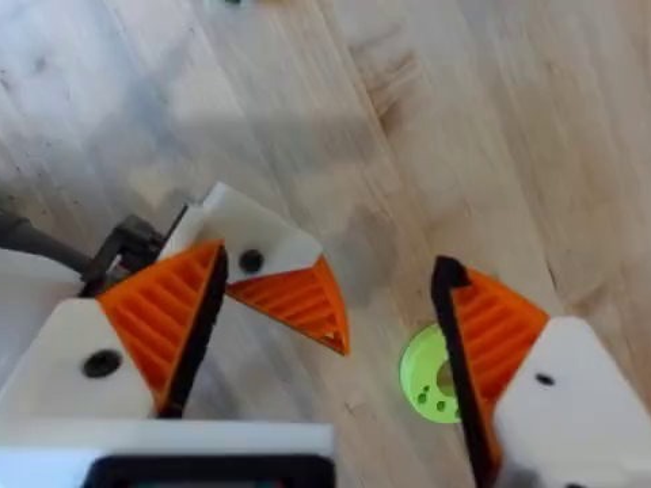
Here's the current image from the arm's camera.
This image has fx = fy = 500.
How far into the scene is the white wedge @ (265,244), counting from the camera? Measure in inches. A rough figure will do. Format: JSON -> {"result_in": 8}
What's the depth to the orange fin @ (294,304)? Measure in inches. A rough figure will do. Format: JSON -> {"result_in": 9}
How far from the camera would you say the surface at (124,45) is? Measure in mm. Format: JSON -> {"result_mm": 336}
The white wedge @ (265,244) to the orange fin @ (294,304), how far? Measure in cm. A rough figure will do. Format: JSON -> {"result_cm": 4}
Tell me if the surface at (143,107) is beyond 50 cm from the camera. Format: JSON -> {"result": false}
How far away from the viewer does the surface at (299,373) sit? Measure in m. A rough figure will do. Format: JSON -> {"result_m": 0.41}
